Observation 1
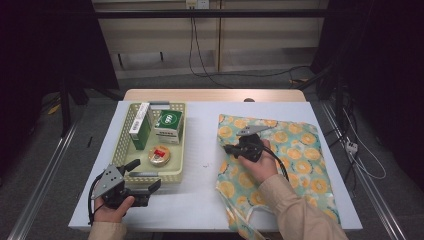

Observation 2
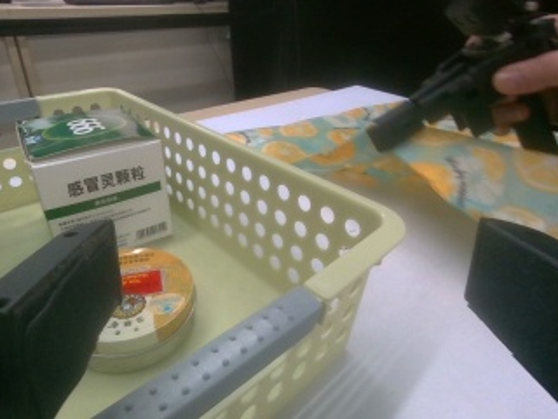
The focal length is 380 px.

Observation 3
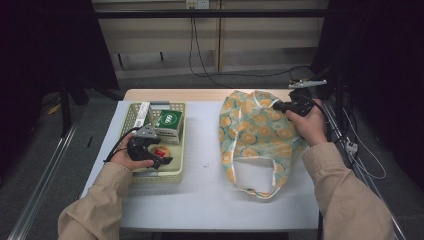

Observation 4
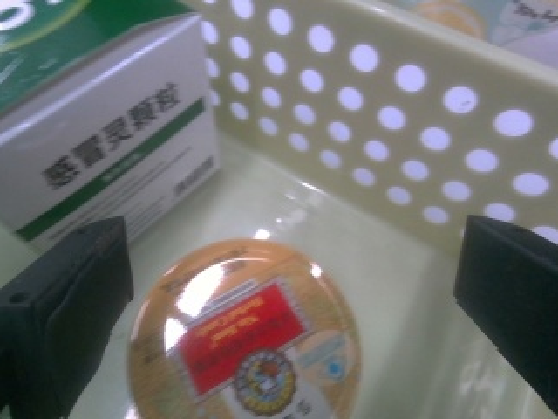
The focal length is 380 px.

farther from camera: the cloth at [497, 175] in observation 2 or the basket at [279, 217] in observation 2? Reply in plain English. Comparing the basket at [279, 217] in observation 2 and the cloth at [497, 175] in observation 2, the more distant object is the cloth.
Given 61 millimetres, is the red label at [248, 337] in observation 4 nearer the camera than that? No
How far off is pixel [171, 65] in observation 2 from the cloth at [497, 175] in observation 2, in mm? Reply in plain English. The cloth at [497, 175] in observation 2 and pixel [171, 65] in observation 2 sit about 1586 millimetres from each other.
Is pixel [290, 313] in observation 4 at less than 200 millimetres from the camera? Yes
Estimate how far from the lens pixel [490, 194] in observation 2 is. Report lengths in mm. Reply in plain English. The camera is separated from pixel [490, 194] in observation 2 by 270 millimetres.
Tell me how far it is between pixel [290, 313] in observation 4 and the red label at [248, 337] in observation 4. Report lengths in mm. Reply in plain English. Pixel [290, 313] in observation 4 and the red label at [248, 337] in observation 4 sit about 15 millimetres from each other.
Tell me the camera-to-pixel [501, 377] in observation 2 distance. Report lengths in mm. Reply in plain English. Pixel [501, 377] in observation 2 sits 196 millimetres from the camera.
